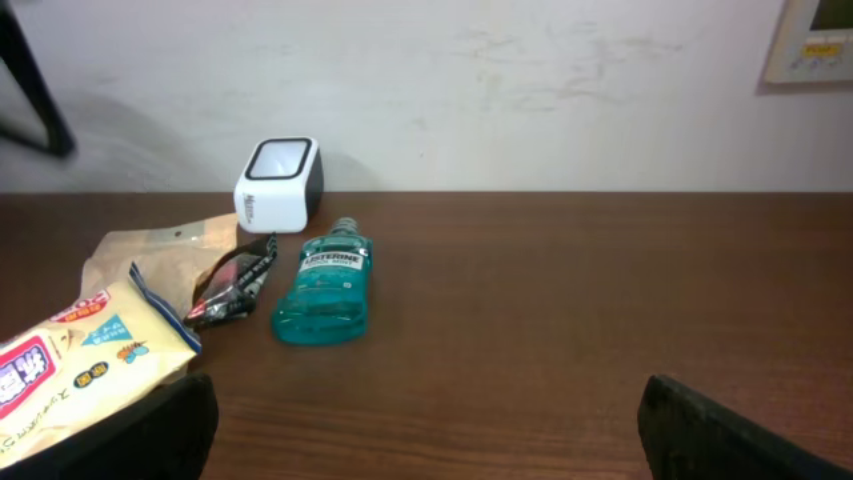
the teal Listerine bottle located at (321, 312) lateral displacement:
8cm left
the yellow snack bag located at (84, 364) left-right offset:
22cm left
